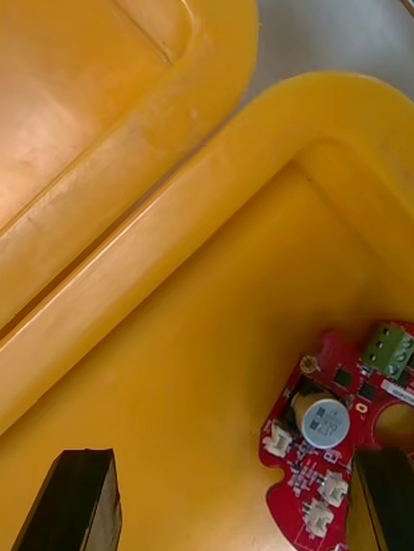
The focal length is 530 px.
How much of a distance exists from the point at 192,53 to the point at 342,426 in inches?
4.81

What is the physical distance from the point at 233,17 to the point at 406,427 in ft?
0.51

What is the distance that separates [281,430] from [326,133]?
0.11 m

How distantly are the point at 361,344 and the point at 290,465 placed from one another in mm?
48

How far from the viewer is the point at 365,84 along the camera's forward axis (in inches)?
4.14

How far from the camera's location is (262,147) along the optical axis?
0.11m

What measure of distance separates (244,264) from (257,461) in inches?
2.91

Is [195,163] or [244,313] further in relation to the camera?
[244,313]

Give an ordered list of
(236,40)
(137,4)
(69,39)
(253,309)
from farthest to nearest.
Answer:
(253,309), (69,39), (137,4), (236,40)

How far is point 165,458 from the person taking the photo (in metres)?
0.20

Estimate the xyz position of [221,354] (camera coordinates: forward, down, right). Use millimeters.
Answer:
(188, 27, 5)

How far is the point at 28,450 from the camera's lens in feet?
0.64

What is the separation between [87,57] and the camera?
16.3 centimetres

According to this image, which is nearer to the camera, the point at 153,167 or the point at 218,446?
the point at 153,167

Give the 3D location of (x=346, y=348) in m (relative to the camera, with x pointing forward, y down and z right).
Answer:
(0.183, 0.025, 0.049)

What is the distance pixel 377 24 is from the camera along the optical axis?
6.38 inches

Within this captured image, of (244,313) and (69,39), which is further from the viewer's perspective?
(244,313)

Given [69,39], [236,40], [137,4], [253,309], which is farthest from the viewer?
[253,309]

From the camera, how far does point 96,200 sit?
0.359 feet

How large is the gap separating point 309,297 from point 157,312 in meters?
0.05

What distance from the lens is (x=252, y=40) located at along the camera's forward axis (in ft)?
0.33

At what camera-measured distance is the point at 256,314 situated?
18.5 cm

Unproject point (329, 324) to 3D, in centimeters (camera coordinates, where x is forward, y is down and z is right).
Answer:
(18.7, 1.7, 4.4)
